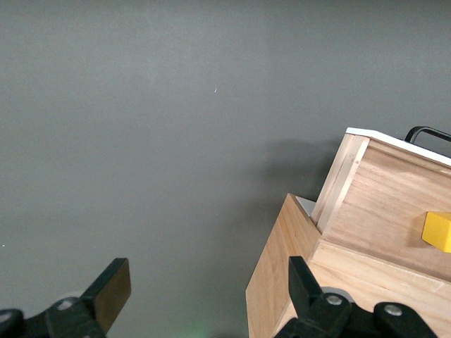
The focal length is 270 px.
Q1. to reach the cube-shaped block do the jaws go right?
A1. yes

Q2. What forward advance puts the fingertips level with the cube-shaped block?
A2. Still 25.7 centimeters.

